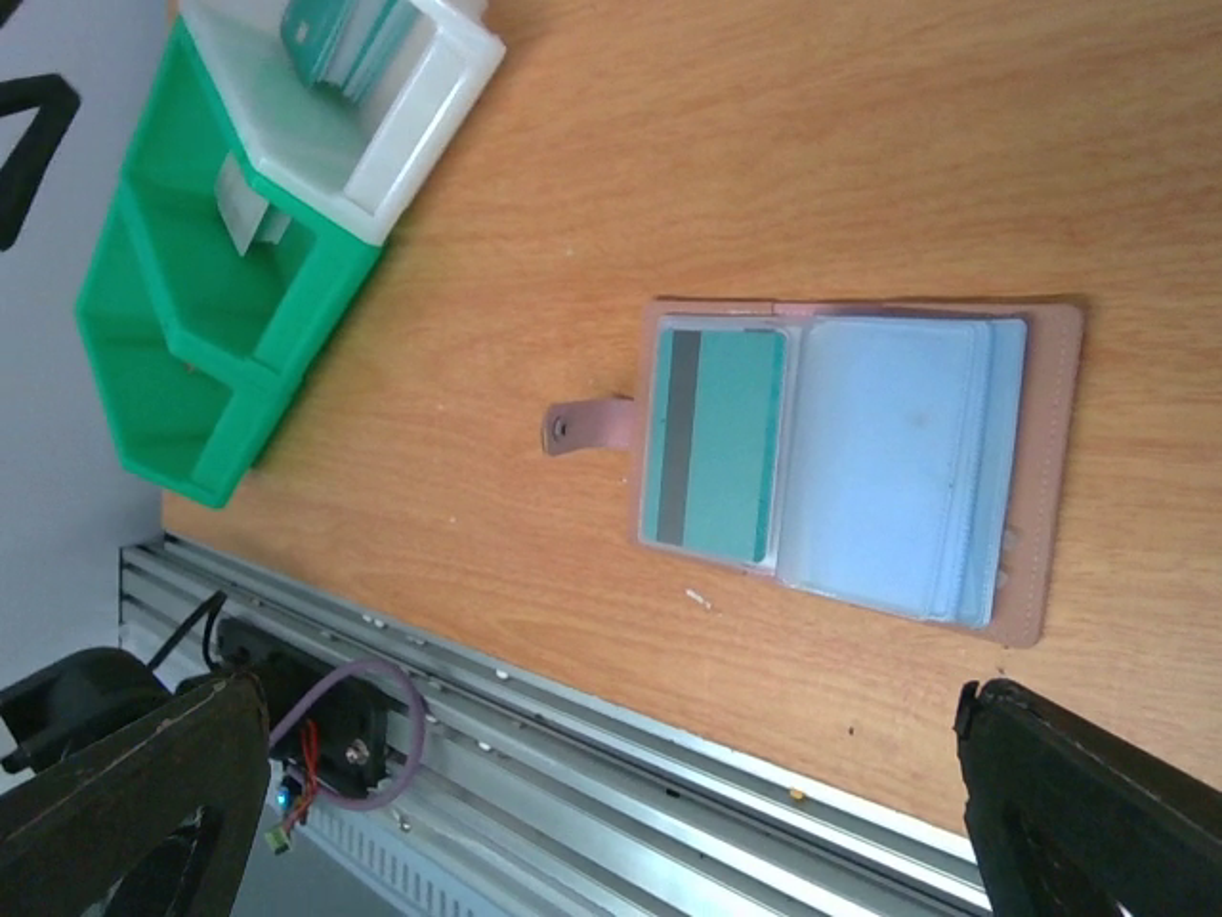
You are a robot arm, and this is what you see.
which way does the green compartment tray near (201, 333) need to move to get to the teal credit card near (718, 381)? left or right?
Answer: Right.
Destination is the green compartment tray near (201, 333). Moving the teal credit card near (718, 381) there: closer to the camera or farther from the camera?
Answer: Farther.
